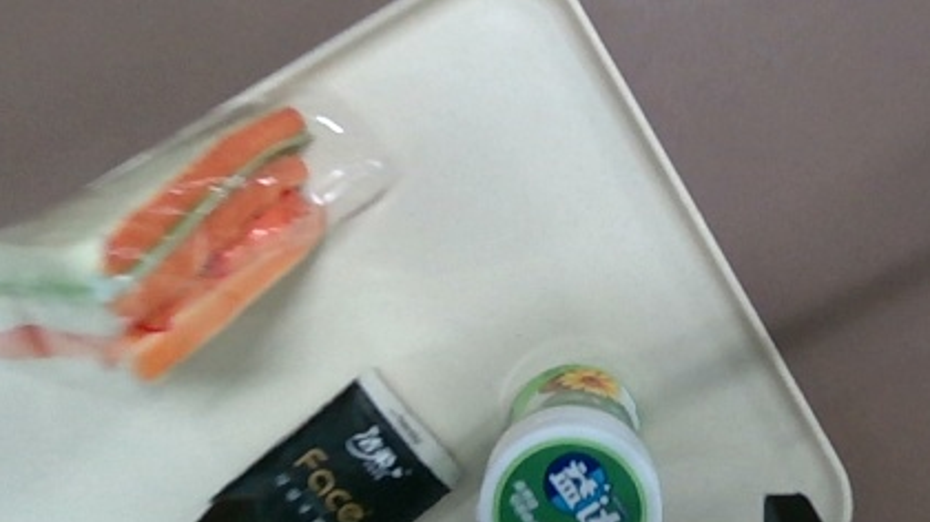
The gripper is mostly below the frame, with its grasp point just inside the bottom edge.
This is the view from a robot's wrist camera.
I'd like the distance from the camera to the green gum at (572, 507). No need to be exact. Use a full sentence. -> The estimated depth of the green gum at (572, 507) from the camera is 0.25 m.
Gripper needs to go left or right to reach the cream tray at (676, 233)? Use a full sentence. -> To grasp the cream tray at (676, 233), the jaws have to slide right.
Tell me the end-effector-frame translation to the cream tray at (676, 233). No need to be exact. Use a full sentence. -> Measured from the fingertips in the gripper's frame, the cream tray at (676, 233) lies 0.05 m to the right, 0.02 m up and 0.18 m forward.
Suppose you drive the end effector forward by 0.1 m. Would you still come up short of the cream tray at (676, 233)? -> yes
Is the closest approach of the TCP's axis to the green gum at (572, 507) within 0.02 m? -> no
